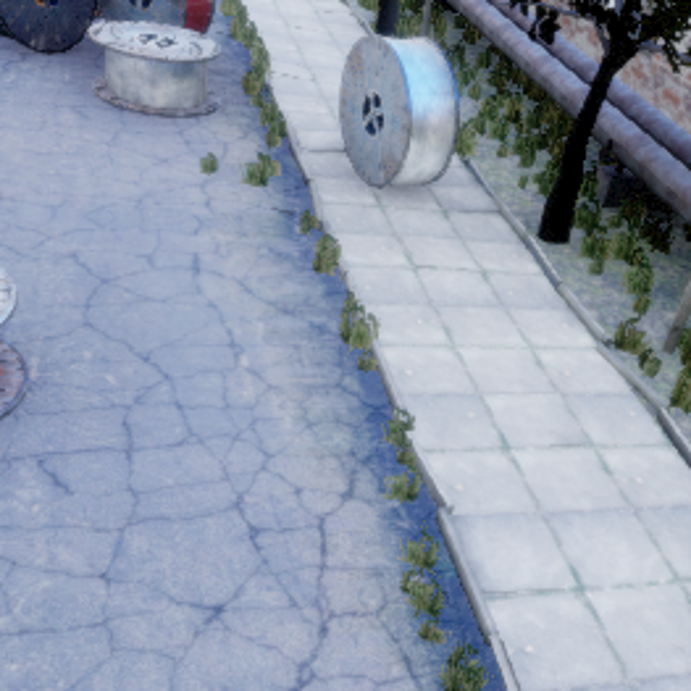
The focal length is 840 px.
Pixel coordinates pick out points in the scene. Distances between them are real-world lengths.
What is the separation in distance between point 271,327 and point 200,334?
823 mm

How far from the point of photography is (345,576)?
6.77m

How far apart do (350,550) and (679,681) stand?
2.93 m

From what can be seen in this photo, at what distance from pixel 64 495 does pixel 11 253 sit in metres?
4.38

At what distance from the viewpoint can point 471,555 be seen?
7.05 m

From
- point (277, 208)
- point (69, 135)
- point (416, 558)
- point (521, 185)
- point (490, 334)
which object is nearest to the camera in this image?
point (416, 558)

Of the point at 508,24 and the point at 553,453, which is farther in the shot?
the point at 508,24

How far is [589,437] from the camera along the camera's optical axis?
29.3 feet

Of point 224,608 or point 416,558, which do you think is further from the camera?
point 416,558

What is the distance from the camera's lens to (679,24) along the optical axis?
9870 mm

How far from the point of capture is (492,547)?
23.6ft

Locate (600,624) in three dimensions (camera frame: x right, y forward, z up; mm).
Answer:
(2139, 6566, -2327)

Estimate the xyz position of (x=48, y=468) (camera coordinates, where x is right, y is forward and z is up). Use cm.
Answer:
(-252, 755, -112)

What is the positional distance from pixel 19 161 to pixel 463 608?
952 centimetres

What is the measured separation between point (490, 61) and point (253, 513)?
1719 cm

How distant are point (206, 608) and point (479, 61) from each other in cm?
1825

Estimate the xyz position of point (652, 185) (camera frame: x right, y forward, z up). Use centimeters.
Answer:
(490, 1355, 245)

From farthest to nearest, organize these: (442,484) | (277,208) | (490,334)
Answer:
(277,208) → (490,334) → (442,484)

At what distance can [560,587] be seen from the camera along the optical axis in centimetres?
687

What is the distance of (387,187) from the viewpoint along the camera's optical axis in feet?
46.9

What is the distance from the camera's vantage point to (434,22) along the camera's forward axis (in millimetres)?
24647

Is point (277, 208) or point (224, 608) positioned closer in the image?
point (224, 608)

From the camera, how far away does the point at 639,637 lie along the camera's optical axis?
6.48 meters
